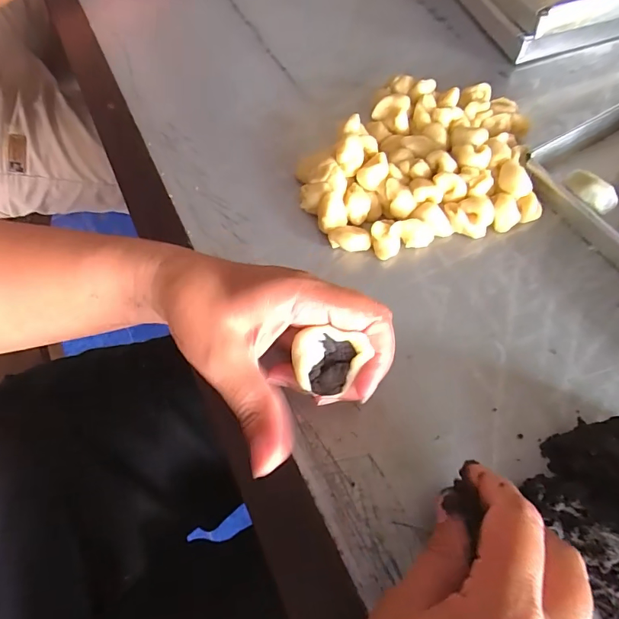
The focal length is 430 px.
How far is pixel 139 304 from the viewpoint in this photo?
25.3cm

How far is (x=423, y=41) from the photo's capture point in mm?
442

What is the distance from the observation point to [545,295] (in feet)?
1.001

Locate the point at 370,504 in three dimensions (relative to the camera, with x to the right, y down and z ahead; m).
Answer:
(0.035, 0.113, 0.247)

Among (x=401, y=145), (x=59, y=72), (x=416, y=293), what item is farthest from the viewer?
(x=59, y=72)

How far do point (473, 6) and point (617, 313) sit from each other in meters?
0.347

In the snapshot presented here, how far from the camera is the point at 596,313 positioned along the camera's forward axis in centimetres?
29.7

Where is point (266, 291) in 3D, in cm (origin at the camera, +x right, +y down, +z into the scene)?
(-2.2, -0.9, 22.1)

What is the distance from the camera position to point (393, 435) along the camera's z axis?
0.265m

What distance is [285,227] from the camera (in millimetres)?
340

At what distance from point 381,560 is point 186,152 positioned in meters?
0.350

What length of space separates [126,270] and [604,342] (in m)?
0.309

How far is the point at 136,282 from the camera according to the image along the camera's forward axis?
24.2cm

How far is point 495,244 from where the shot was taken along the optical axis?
32.8 cm

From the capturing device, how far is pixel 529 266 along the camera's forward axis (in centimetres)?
31.6

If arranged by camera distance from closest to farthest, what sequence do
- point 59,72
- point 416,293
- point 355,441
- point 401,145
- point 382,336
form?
point 382,336, point 355,441, point 416,293, point 401,145, point 59,72

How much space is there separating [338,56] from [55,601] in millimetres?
542

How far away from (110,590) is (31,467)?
115mm

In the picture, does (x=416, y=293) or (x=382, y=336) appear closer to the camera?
(x=382, y=336)

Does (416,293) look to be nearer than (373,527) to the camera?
No

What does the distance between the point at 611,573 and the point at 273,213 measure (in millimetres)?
307

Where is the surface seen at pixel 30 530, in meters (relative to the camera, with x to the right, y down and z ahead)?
(-0.217, 0.172, 0.332)

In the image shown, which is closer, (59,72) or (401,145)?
(401,145)
